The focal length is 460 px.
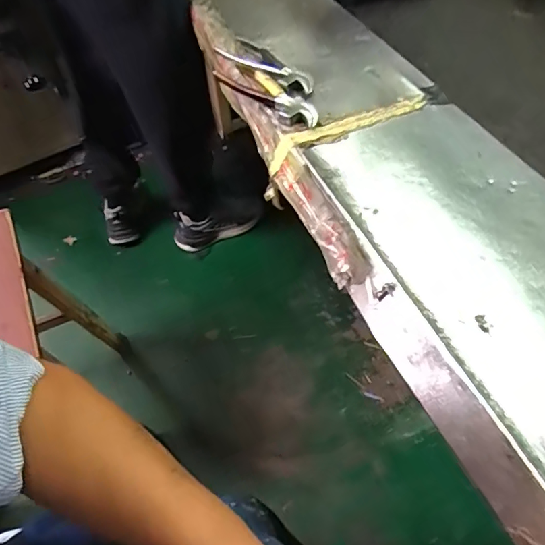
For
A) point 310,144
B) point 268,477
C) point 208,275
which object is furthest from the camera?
point 208,275

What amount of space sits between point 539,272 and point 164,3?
835mm

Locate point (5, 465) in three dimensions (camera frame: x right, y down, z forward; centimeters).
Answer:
(-17.0, 12.3, 29.6)

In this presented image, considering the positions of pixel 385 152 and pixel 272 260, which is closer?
pixel 385 152

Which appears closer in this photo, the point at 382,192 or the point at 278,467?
the point at 382,192

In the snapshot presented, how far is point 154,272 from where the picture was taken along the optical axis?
1.317 metres

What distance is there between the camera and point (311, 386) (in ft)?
3.367

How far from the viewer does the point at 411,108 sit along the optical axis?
23.12 inches

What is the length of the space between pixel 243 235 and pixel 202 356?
382 millimetres

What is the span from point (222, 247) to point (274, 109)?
771mm

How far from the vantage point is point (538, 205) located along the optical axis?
472 mm

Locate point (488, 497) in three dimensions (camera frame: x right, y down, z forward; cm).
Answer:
(16.0, 16.7, 34.4)

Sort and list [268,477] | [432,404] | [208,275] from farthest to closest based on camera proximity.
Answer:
[208,275] → [268,477] → [432,404]

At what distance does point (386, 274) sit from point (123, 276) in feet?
3.337

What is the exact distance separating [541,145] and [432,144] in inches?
6.04

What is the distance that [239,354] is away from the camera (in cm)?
112.0

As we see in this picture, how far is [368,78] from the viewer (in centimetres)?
65.0

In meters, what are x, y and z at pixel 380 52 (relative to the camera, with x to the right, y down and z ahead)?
(0.156, -0.317, 0.670)

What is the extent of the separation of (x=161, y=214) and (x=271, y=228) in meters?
0.311

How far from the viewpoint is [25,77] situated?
1221 millimetres

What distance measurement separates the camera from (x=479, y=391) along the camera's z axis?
358 millimetres

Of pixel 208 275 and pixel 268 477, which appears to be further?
pixel 208 275

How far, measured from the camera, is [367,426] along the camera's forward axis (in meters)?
0.998
